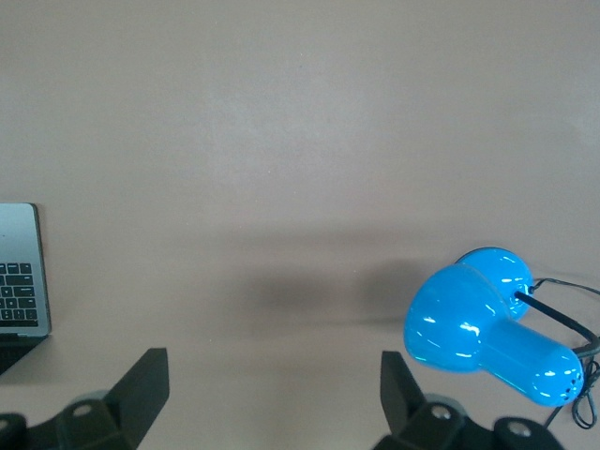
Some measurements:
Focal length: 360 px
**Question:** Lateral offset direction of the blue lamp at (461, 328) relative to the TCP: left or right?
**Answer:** right

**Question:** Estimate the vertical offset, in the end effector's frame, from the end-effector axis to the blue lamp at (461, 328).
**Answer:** 52 mm down

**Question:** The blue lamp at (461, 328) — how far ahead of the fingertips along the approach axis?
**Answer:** 159 mm

